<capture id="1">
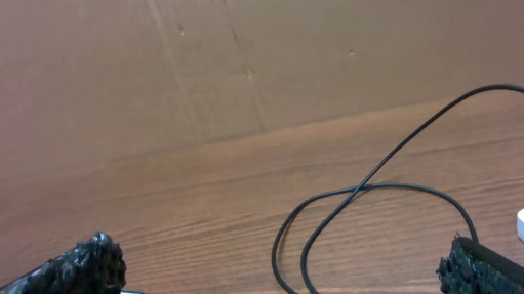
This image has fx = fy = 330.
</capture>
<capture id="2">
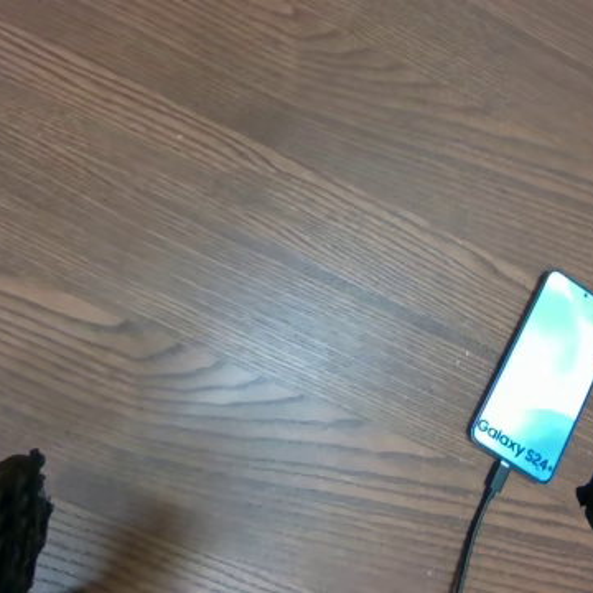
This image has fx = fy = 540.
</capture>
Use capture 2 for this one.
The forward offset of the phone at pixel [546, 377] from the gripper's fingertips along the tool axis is 11 inches.
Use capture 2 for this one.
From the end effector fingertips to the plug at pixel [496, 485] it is 14 inches.
